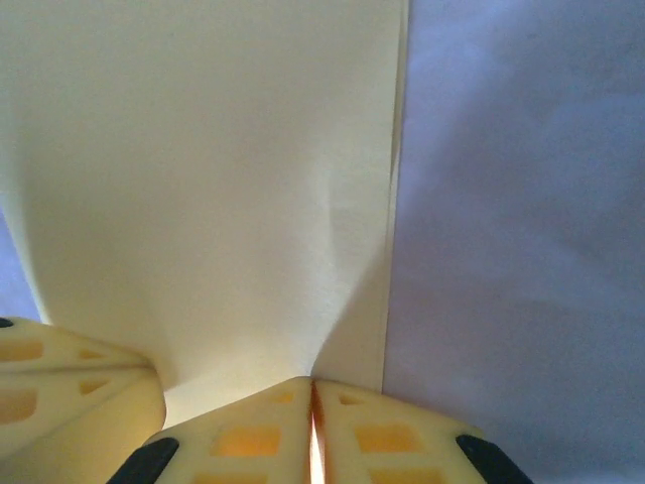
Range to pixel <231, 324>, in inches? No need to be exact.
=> 4 inches
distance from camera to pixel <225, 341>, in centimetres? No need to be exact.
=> 10 centimetres
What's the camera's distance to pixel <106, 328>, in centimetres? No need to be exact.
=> 13 centimetres
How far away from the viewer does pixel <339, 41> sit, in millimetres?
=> 61 millimetres
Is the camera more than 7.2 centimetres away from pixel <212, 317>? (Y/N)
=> Y
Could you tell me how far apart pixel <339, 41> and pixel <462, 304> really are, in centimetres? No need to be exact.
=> 5 centimetres
